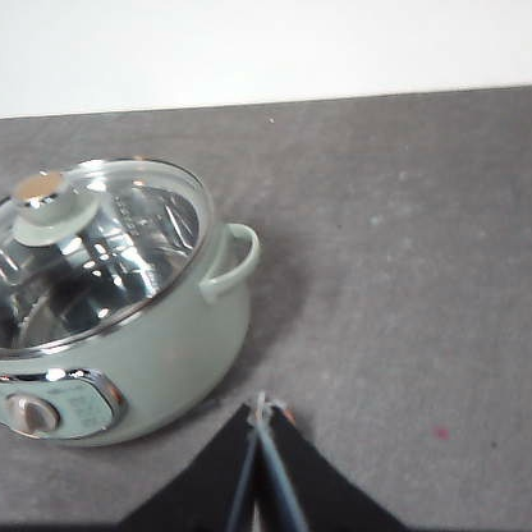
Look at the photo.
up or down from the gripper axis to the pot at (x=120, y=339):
down
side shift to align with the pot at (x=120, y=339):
0.098 m to the left
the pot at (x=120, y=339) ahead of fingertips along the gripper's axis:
0.253 m
